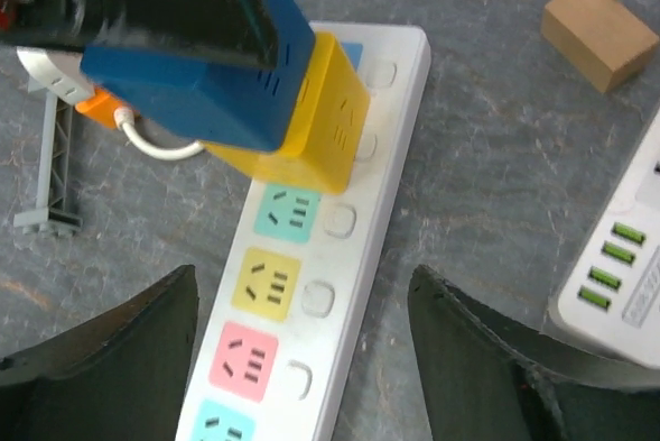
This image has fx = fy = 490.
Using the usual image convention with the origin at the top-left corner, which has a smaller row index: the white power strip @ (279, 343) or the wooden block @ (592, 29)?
the wooden block

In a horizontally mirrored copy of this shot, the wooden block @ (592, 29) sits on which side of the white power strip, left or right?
left

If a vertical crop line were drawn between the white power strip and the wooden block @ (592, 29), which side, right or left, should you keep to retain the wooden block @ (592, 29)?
right

